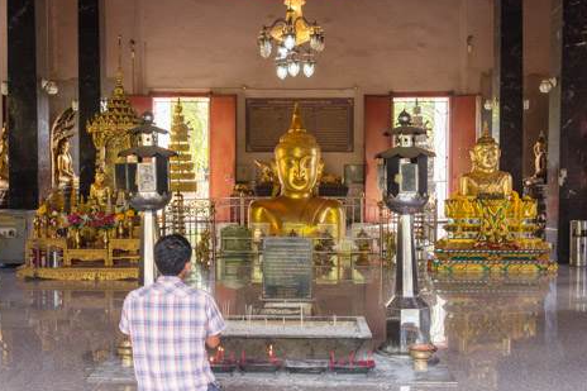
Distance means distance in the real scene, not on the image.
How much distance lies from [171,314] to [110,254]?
5827 millimetres

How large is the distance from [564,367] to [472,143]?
11955 millimetres

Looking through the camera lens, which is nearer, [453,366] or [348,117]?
[453,366]

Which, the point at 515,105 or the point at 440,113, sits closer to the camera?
the point at 515,105

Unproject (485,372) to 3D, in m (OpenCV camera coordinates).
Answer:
(1.26, 1.16, 5.61)

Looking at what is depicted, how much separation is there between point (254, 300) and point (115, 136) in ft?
16.4

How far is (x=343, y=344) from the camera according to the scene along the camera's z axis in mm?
5836

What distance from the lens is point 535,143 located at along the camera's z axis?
16.7 meters

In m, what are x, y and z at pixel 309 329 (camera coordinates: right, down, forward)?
(0.11, 0.93, 5.95)

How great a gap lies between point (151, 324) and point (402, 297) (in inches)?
94.6

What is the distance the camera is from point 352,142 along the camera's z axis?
695 inches

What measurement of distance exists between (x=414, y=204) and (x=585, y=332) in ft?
6.48

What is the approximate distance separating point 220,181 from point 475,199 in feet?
25.7

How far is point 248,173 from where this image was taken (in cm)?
1763

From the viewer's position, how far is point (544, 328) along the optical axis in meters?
6.99

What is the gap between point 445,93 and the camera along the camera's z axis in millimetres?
17655

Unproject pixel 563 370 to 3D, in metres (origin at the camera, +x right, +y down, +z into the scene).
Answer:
(1.78, 1.15, 5.65)

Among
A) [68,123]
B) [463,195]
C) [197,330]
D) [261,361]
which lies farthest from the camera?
[68,123]

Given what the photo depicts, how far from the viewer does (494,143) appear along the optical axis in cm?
1119

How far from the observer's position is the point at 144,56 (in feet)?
57.9

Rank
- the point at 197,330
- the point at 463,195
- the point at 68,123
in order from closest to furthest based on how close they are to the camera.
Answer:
the point at 197,330
the point at 463,195
the point at 68,123

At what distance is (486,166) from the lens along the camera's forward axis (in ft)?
36.5
